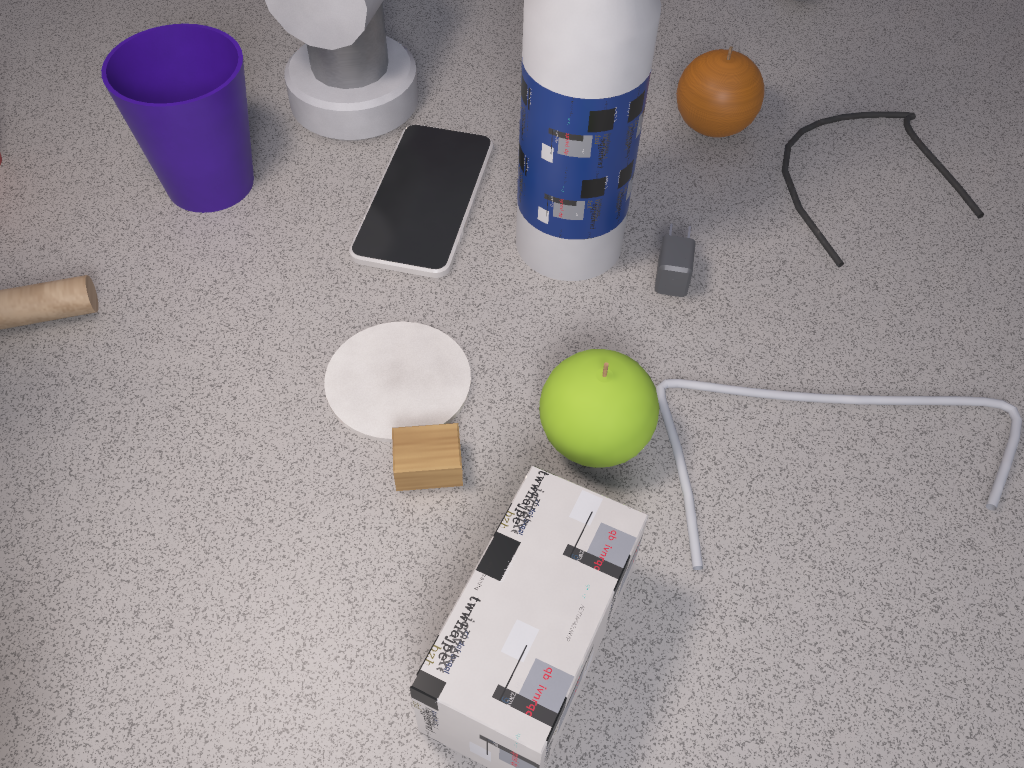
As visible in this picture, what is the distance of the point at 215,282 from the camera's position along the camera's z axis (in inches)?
24.81

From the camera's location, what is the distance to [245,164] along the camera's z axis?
0.660 meters

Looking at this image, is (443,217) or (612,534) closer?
(612,534)

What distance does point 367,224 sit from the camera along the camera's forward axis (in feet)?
2.148

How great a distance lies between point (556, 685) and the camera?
1.321ft

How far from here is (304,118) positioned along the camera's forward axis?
2.343 feet

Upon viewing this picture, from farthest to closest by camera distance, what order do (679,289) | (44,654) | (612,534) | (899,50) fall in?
(899,50), (679,289), (44,654), (612,534)

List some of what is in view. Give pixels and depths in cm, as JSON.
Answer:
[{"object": "block", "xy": [427, 457], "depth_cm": 52.4}, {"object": "box", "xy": [528, 624], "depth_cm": 41.9}]

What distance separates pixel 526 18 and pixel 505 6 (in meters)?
0.357

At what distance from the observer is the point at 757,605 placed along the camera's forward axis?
50.0 centimetres

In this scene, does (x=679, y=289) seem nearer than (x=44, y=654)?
No

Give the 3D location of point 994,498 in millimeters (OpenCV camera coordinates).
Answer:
(281, 67, 536)

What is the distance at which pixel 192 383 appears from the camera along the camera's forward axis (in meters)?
0.580

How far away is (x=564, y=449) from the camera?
20.51 inches

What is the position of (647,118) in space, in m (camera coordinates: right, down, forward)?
(0.109, -0.214, 0.744)

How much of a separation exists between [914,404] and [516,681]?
0.328m

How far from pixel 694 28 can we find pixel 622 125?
34.0cm

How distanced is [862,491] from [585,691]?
0.678ft
